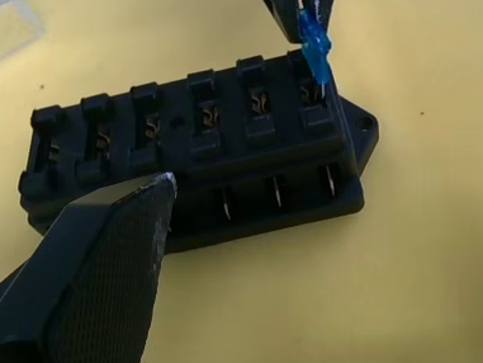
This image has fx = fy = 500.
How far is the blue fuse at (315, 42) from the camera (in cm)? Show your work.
Physical size ≈ 1.8 cm
Endpoints: (313, 18), (320, 86)
Size in the image = √((320 - 313)² + (86 - 18)²) = 68 px
Depth = focal length · physical size / size in the image = 500 · 1.8 / 68 = 13.2 cm
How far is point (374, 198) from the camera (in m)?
0.15
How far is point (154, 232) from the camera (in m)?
0.09
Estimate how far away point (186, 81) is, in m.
0.15
